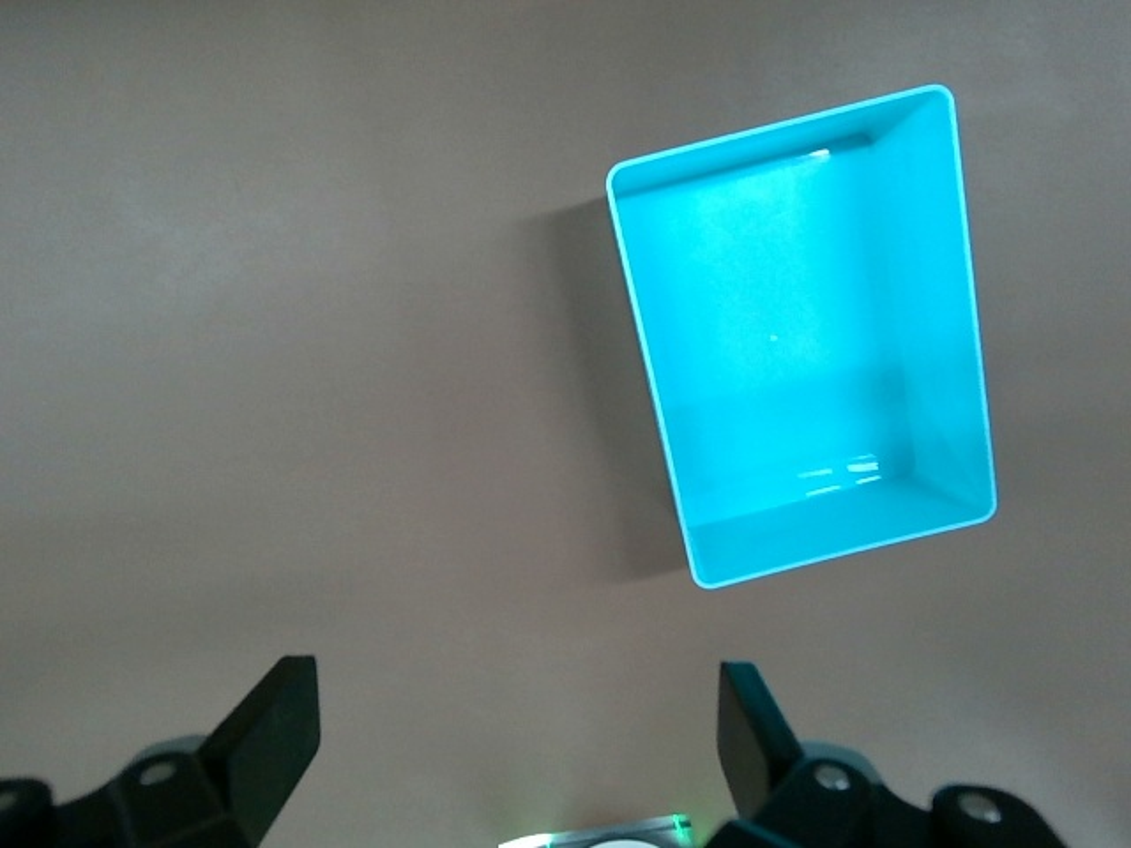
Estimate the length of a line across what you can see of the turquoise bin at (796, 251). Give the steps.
Actual span ≈ 25.0 cm
Opposite edges: (649, 375), (975, 303)
Apparent span = √((975 − 649)² + (375 − 303)²) = 334 px
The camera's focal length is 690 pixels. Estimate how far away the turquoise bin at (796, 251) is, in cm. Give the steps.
Distance = focal length × actual span / apparent span = 690 × 25.0 / 334 = 51.6 cm
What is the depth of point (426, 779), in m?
0.672
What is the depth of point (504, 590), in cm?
63.1
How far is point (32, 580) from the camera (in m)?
0.614
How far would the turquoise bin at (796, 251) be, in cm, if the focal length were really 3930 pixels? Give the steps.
Distance = focal length × actual span / apparent span = 3930 × 25.0 / 334 = 294.2 cm
